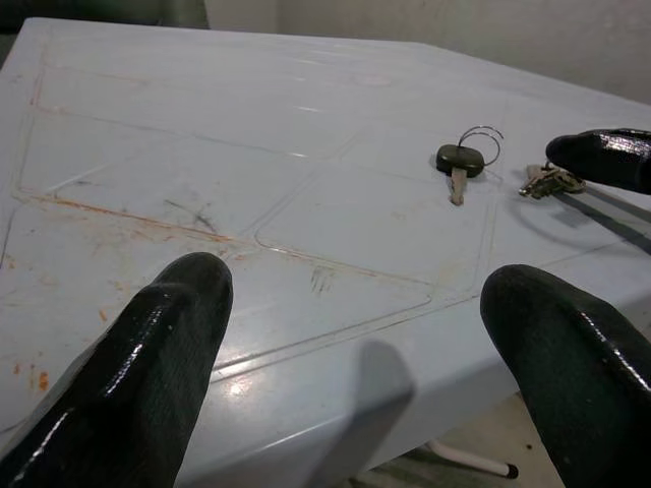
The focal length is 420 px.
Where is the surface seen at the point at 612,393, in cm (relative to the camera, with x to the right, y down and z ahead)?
(4.3, 2.3, 6.2)

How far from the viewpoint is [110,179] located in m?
0.226

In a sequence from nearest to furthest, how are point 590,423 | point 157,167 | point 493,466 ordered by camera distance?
point 590,423, point 157,167, point 493,466

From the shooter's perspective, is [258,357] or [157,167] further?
[157,167]

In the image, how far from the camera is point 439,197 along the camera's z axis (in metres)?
0.257

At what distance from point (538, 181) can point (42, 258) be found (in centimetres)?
29.2

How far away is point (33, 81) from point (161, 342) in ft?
1.349

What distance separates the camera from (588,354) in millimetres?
68

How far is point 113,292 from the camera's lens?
153mm

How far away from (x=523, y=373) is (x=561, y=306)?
1.9cm

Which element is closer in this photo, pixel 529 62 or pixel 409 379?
pixel 409 379

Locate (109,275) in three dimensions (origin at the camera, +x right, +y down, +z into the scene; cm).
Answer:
(-8.7, 1.2, 16.0)

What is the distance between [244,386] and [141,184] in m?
0.149

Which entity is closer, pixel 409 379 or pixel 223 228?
pixel 409 379

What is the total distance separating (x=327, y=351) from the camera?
0.141 m

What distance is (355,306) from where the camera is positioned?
0.164m

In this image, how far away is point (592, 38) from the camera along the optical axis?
0.850 meters

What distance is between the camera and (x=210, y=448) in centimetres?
10.8

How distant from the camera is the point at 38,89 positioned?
0.344 metres

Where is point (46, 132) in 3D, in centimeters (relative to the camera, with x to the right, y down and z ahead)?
(-18.9, -7.3, 27.0)

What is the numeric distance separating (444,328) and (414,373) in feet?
0.089

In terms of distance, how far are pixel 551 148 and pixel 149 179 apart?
266 millimetres

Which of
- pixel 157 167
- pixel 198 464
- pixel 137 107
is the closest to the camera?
pixel 198 464
